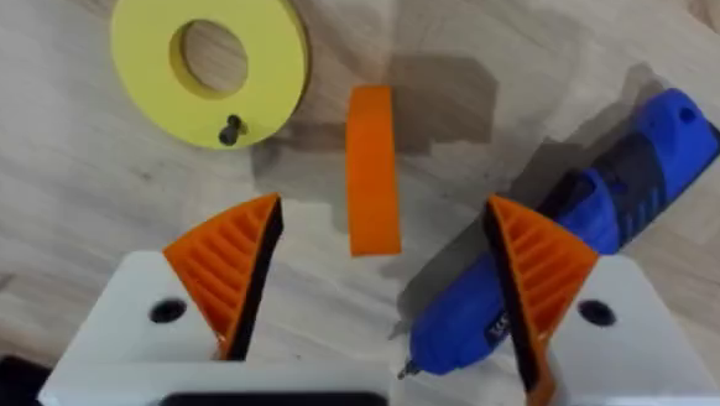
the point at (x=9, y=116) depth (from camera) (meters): 0.25
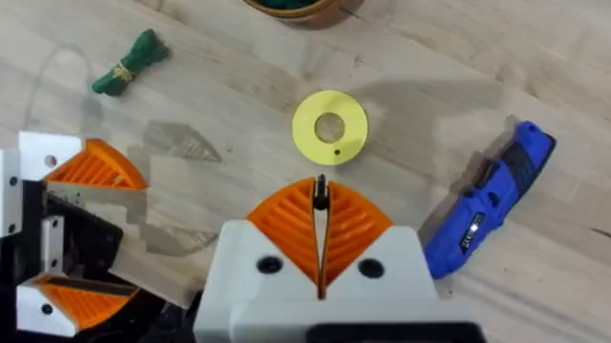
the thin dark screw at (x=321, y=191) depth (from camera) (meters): 0.18
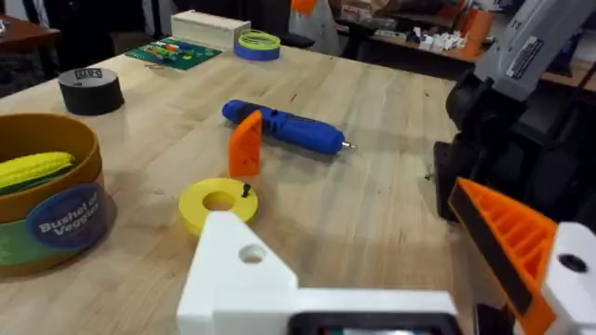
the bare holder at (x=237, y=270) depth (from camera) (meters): 0.12
